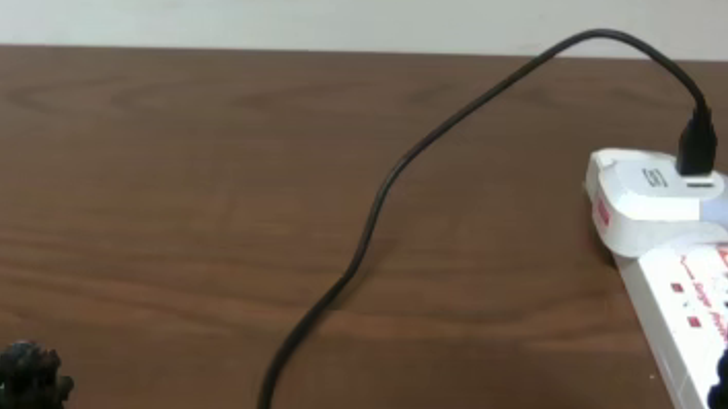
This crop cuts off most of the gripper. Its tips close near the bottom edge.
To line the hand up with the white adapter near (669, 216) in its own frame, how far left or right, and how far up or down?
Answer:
right: 146 mm, down: 93 mm
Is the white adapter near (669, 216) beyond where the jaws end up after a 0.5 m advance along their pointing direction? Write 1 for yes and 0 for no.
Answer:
0
